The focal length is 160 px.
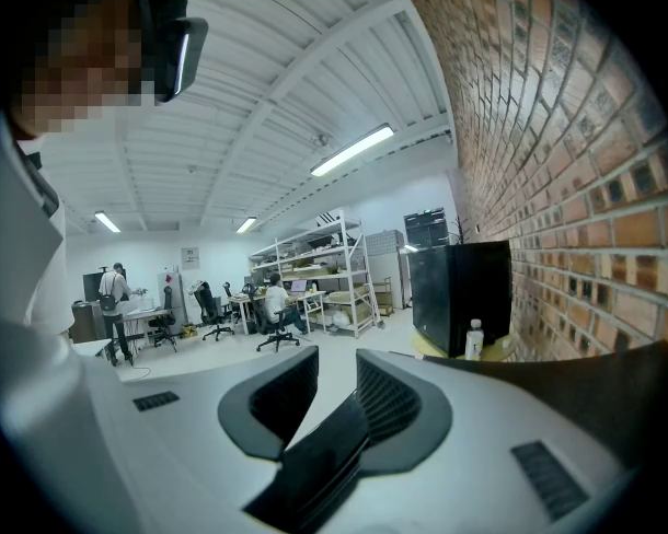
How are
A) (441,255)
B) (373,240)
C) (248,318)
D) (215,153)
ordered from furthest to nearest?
1. (373,240)
2. (248,318)
3. (215,153)
4. (441,255)

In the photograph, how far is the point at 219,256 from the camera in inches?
159.55

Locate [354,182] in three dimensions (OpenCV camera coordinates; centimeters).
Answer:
(39.6, -165.6, 299.2)

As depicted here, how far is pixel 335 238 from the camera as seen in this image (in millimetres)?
3364

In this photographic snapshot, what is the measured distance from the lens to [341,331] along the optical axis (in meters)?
2.908

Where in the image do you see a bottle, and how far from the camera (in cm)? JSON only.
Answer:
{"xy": [474, 340], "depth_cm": 50.6}

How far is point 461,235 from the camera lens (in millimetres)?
2420

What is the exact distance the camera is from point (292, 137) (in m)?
1.858

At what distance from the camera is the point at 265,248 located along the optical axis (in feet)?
12.798

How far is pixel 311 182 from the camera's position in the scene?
125.97 inches

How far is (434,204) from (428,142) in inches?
60.59

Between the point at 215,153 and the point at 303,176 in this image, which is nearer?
the point at 215,153

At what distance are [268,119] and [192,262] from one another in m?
3.951

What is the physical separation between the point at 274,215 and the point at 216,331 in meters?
3.189

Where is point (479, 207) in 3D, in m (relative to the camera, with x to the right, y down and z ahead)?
(1.523, -0.626, 1.346)

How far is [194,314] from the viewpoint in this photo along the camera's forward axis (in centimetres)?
339.9

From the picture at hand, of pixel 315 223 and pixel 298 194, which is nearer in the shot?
pixel 298 194

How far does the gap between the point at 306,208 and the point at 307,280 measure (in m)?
1.820
